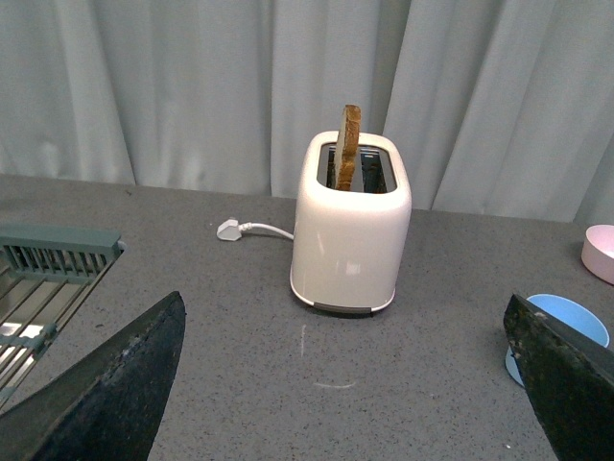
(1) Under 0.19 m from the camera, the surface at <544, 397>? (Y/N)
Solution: Y
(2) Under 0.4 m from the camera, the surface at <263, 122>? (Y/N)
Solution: N
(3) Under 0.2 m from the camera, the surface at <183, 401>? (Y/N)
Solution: N
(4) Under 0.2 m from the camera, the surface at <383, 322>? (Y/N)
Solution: N
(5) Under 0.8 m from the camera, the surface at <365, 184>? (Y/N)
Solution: Y
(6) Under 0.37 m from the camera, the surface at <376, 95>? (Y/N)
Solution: N
